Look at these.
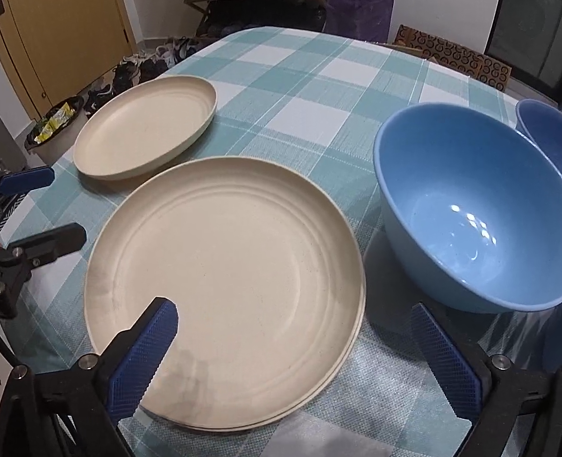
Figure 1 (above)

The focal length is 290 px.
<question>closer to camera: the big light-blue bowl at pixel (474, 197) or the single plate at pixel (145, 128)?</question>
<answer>The big light-blue bowl</answer>
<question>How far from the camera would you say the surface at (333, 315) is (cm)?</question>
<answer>18 cm</answer>
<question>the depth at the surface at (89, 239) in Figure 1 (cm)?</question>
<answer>24 cm</answer>
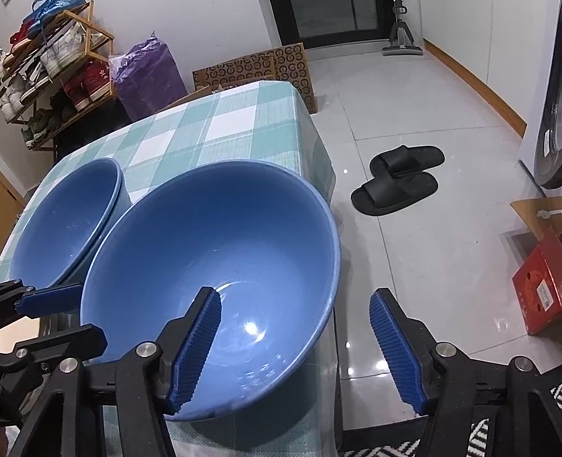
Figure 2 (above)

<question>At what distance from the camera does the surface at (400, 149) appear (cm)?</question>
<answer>85 cm</answer>
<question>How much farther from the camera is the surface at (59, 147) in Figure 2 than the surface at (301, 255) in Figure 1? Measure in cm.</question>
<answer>98 cm</answer>
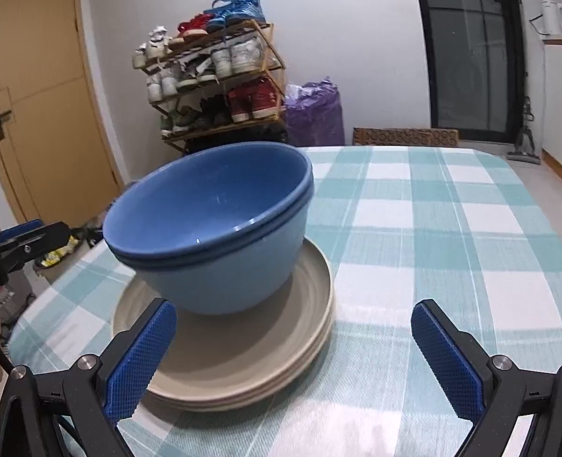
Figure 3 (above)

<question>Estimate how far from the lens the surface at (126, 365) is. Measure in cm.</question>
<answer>7 cm</answer>
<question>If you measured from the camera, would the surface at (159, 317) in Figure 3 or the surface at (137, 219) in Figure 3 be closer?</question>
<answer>The surface at (159, 317) in Figure 3</answer>
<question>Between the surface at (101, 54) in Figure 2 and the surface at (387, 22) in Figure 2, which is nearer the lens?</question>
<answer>The surface at (101, 54) in Figure 2</answer>
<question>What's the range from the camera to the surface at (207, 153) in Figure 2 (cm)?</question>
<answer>38 cm</answer>
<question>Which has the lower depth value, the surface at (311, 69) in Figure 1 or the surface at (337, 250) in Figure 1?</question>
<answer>The surface at (337, 250) in Figure 1</answer>
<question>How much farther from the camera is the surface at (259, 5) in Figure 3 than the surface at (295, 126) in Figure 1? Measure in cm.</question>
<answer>69 cm</answer>
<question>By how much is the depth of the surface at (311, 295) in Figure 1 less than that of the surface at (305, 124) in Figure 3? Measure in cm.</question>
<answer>83 cm</answer>
